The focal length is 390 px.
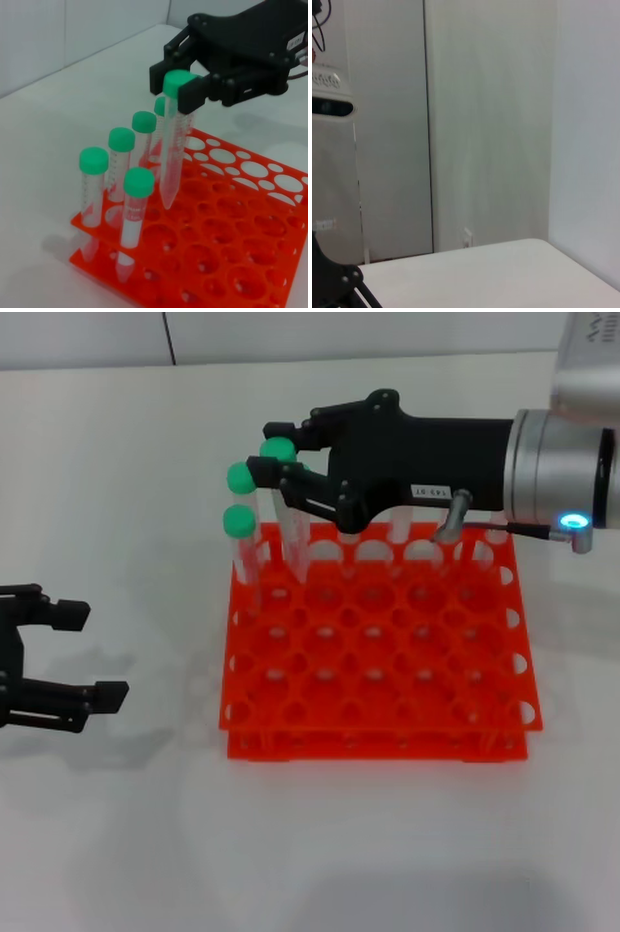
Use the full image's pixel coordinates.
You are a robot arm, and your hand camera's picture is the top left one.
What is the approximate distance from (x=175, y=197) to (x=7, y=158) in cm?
21.0

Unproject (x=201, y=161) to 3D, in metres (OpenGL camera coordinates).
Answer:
(0.050, -0.008, -0.418)

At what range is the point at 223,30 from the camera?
296mm

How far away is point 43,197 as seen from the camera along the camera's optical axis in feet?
1.31

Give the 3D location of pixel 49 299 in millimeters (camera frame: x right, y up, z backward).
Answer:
(-82, -115, -309)

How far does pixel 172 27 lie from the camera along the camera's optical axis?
94.4 cm

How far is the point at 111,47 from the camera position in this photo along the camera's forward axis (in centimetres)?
77.4

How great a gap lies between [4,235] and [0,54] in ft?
0.89

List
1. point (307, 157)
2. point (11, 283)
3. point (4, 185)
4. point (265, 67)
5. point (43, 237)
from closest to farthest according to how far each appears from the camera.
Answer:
point (265, 67)
point (11, 283)
point (43, 237)
point (4, 185)
point (307, 157)

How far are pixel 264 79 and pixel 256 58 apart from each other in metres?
0.02

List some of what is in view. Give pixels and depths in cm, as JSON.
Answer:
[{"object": "test tube rack", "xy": [225, 238], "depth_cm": 32.9}]

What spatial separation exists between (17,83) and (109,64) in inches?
7.37

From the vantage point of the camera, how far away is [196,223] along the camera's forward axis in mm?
325

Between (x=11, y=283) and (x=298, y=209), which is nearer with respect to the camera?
(x=11, y=283)

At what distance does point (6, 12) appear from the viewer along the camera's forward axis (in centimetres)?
50.3

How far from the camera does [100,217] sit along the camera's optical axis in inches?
12.13

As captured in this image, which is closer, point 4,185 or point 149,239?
point 149,239

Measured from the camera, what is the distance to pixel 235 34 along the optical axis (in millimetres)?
292
